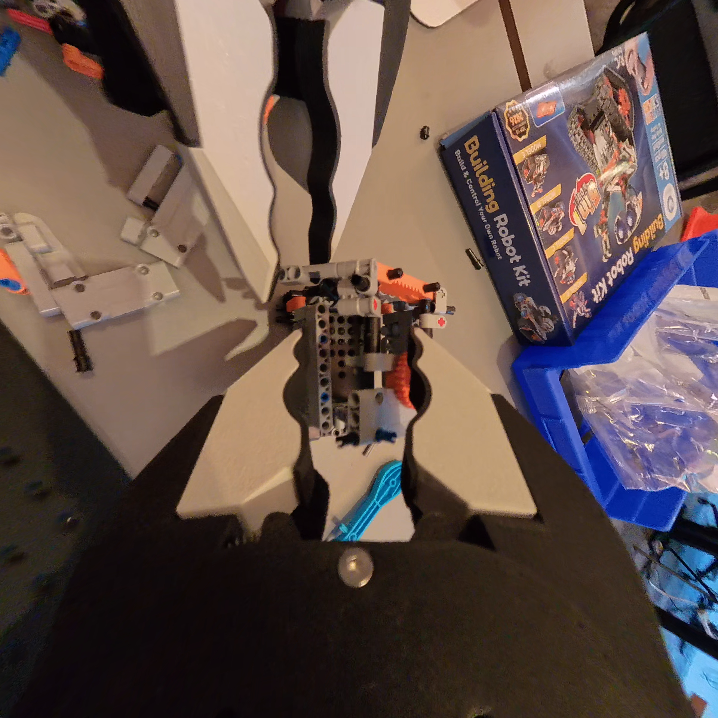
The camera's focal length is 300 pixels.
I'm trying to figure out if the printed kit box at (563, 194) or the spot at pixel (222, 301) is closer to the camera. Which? spot at pixel (222, 301)
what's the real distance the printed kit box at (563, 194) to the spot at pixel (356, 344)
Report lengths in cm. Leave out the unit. 27.2
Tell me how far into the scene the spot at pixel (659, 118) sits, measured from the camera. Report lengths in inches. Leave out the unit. 14.6
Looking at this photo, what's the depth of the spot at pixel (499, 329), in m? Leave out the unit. 0.335
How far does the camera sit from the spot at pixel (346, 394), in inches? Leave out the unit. 5.9
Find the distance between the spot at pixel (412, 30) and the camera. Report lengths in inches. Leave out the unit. 10.6
